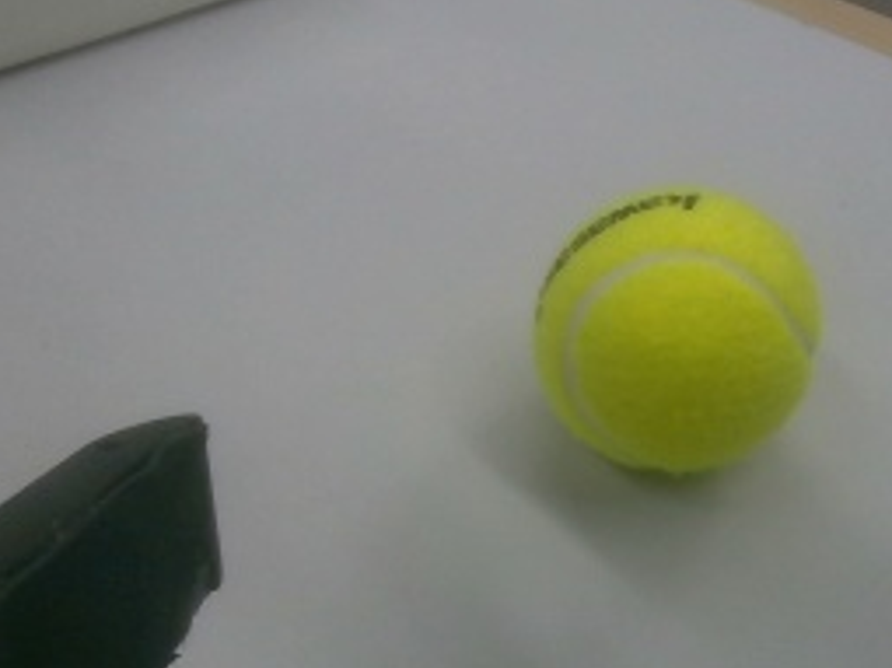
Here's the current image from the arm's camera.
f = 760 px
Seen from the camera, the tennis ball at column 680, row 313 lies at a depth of 16 centimetres.
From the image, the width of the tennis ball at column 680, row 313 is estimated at 6 centimetres.
